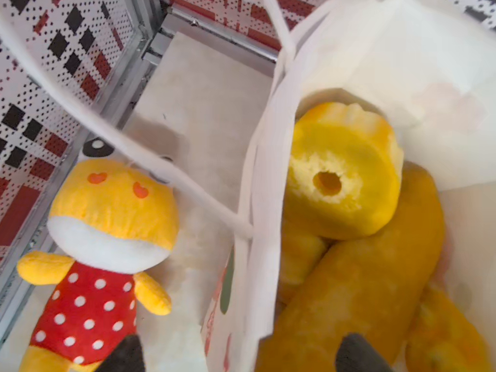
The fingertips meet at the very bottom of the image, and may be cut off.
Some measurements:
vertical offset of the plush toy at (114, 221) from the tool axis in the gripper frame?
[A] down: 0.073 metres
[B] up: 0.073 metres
A
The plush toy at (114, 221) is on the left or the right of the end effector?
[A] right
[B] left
B
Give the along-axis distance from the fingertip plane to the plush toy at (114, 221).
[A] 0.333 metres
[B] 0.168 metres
B
